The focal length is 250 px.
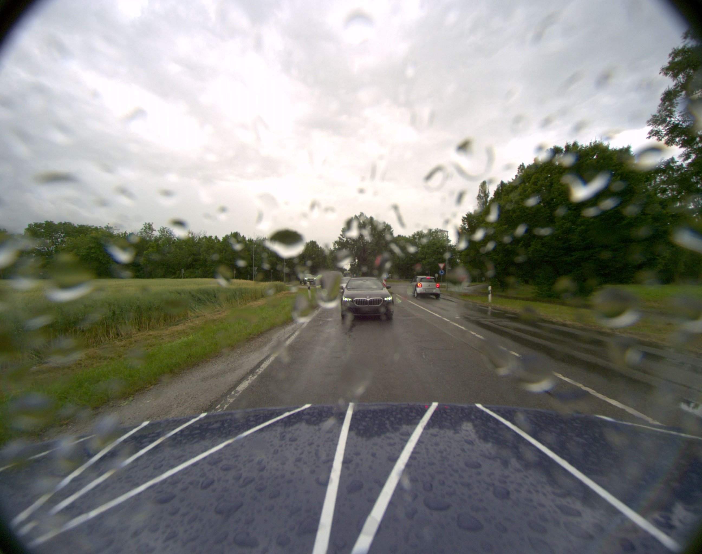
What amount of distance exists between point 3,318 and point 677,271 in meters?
92.5

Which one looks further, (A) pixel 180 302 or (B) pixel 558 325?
(A) pixel 180 302

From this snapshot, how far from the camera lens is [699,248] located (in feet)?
176

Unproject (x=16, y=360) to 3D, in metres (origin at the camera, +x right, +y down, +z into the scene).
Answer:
(-6.59, 1.59, 4.83)

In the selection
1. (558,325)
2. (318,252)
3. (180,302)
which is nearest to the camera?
(558,325)

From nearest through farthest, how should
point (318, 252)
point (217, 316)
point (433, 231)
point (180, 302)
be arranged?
point (180, 302), point (217, 316), point (318, 252), point (433, 231)

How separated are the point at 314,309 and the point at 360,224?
32.0 m

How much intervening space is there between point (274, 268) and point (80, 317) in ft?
179

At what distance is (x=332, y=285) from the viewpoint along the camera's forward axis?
26.2 m

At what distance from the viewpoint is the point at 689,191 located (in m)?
9.52

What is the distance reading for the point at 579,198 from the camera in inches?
538

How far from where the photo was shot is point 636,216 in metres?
12.6

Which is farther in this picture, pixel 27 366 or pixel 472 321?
pixel 472 321

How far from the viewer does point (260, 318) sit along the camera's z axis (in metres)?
9.14

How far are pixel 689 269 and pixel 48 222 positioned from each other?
18235 cm

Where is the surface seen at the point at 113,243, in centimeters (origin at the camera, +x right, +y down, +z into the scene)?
(-5725, -876, 5910)

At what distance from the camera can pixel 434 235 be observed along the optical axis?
6891cm

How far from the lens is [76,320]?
19.7 feet

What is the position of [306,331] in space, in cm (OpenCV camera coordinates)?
(-140, 158, 753)

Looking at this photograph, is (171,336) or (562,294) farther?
(562,294)

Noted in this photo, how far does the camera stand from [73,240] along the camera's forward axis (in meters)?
66.8

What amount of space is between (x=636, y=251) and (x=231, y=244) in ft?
203

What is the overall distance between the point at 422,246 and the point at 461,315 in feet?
190
